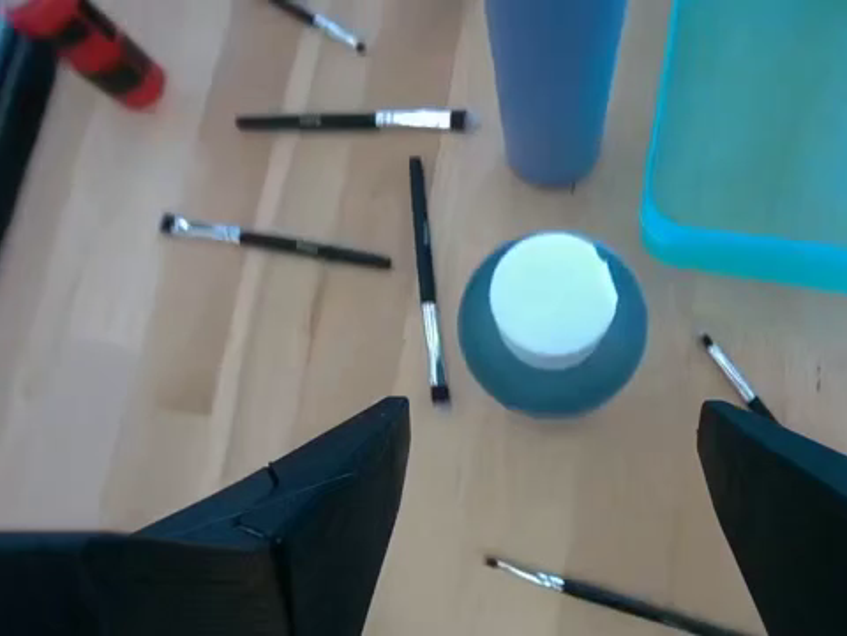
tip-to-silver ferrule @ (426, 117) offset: 51 millimeters to the left, 55 millimeters up, 231 millimeters forward
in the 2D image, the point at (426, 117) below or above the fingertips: above
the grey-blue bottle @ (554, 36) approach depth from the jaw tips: 108 millimeters
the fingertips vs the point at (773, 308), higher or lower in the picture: lower
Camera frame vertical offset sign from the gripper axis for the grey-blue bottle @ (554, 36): up
